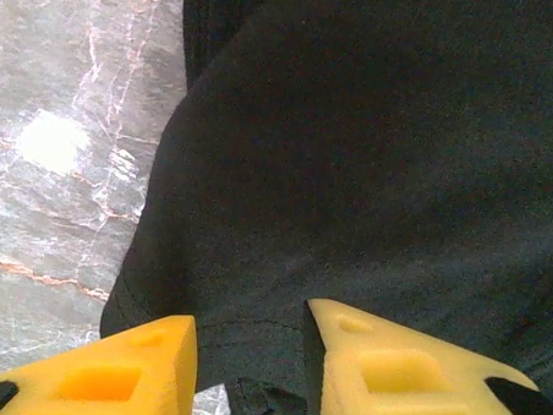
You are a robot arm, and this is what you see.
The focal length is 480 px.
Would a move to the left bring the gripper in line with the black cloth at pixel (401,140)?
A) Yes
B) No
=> B
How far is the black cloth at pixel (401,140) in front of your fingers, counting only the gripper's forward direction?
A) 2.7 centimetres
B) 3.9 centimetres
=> A
